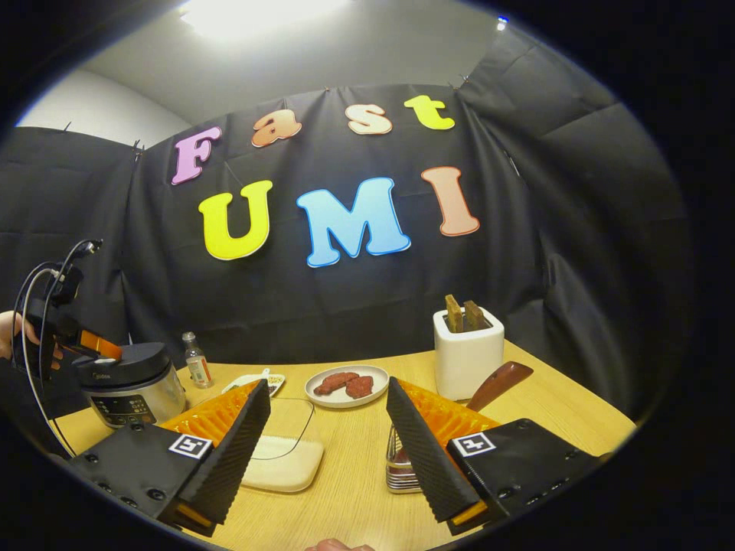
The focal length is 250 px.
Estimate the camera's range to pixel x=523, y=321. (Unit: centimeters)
79

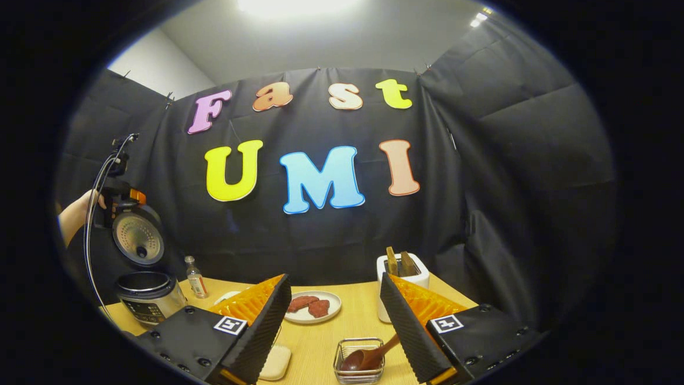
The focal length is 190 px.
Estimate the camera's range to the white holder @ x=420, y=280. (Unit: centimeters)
36

